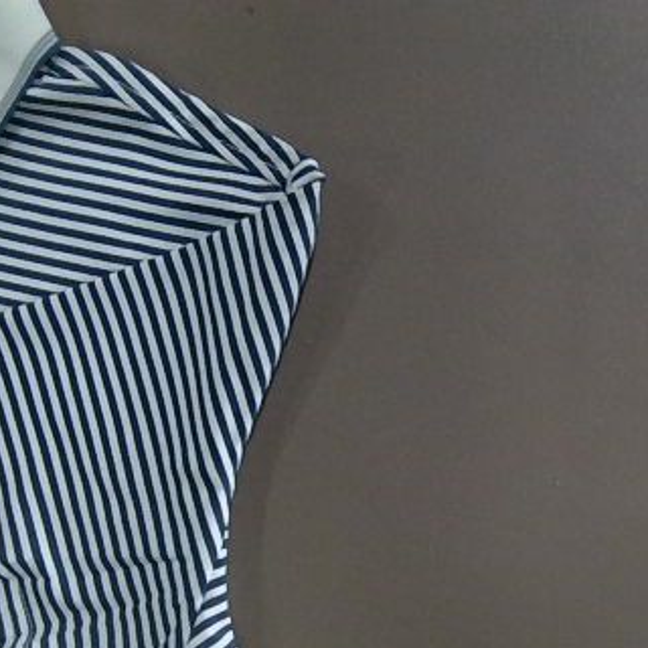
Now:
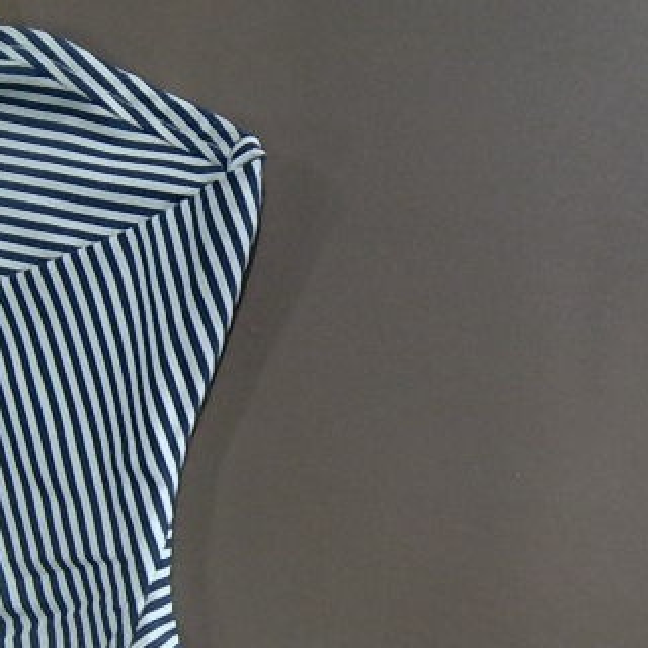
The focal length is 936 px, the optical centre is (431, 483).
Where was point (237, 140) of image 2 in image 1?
[297, 162]
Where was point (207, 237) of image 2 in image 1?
[267, 254]
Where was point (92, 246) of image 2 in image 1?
[153, 259]
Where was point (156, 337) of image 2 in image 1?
[216, 347]
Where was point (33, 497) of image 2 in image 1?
[94, 498]
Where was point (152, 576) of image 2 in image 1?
[210, 574]
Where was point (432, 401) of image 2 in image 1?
[477, 413]
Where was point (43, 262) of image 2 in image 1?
[106, 274]
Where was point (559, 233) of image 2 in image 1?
[600, 256]
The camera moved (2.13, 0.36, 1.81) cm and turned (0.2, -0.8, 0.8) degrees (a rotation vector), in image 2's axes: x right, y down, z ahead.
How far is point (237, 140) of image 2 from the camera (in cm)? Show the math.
Match in image 1: (297, 162)
Lens distortion: small
With the camera's turn undone = (297, 162) rotated by (-0.2, 0.8, -0.8) degrees = (306, 168)
Shift in x = 306 - 237 = 69 px
Pixels from centre = 306 - 431 = -125 px
Depth = (focal length × move right - pixels from centre × move ahead) / shift = (936 × 2.13 - (-125) × 1.81) / 69 = (1993.68 - (-226.25)) / 69 = 2219.93 / 69 = 32.2 cm
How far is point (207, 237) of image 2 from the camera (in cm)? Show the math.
Match in image 1: (267, 254)
Lens distortion: small
With the camera's turn undone = (267, 254) rotated by (-0.2, 0.8, -0.8) degrees = (277, 260)
Shift in x = 277 - 207 = 70 px
Pixels from centre = 277 - 431 = -154 px
Depth = (focal length × move right - pixels from centre × move ahead) / shift = (936 × 2.13 - (-154) × 1.81) / 70 = (1993.68 - (-278.74)) / 70 = 2272.42 / 70 = 32.5 cm
